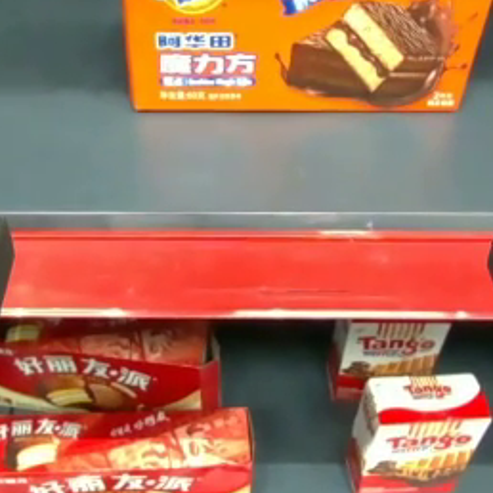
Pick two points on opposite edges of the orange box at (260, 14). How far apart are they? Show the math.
True size ~ 17.4 cm
Endpoints: (125, 14), (486, 14)
Size in pixels = 486 - 125 = 361 px
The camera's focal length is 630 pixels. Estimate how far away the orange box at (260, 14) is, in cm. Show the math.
Depth = focal length * true size / size in pixels = 630 * 17.4 / 361 = 30.4 cm
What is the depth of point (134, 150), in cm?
32.1
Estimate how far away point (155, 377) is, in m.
0.608
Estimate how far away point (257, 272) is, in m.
0.284
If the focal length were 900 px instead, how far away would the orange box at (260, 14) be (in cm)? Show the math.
Depth = focal length * true size / size in pixels = 900 * 17.4 / 361 = 43.4 cm
